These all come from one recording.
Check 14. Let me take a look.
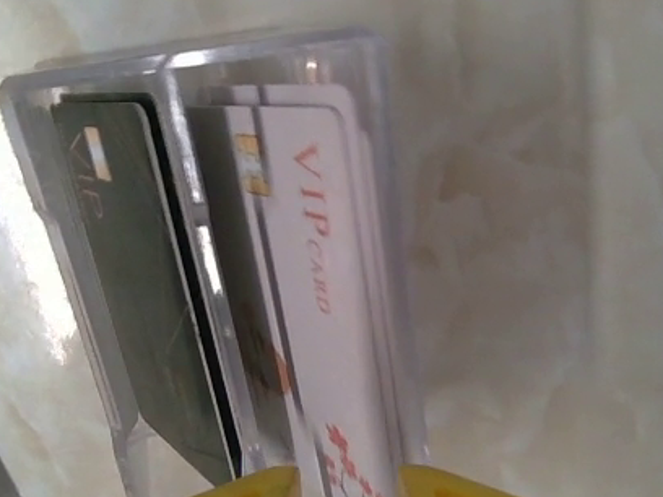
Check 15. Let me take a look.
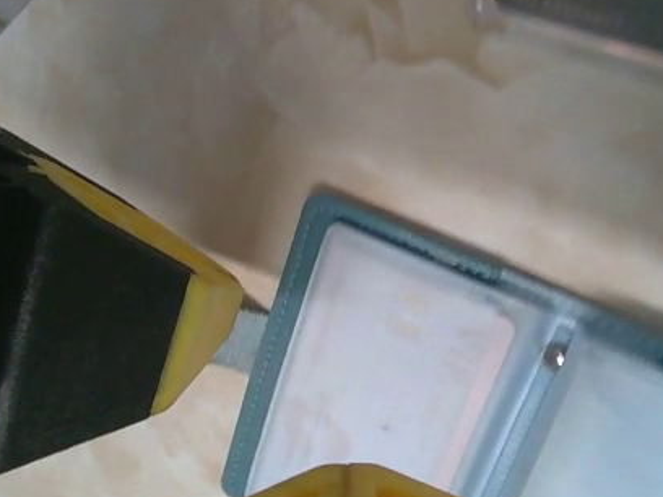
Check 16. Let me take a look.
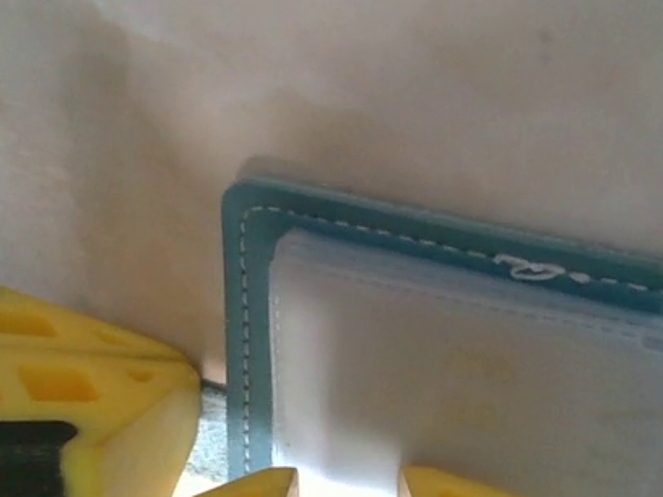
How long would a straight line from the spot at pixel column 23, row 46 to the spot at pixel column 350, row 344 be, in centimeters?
About 6.9 cm apart.
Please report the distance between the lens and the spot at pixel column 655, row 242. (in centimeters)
Roughly 7.0 cm from the viewpoint.
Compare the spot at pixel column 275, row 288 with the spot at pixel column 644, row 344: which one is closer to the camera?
It looks like the spot at pixel column 644, row 344 is nearer.
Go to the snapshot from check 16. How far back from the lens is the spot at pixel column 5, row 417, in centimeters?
It's about 7.4 cm away.
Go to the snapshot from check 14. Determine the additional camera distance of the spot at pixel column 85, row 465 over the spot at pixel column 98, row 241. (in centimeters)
About 4.8 cm further away.
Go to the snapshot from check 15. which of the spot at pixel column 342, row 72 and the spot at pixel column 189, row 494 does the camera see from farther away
The spot at pixel column 189, row 494, I'd say.
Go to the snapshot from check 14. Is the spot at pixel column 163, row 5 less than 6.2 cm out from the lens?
no
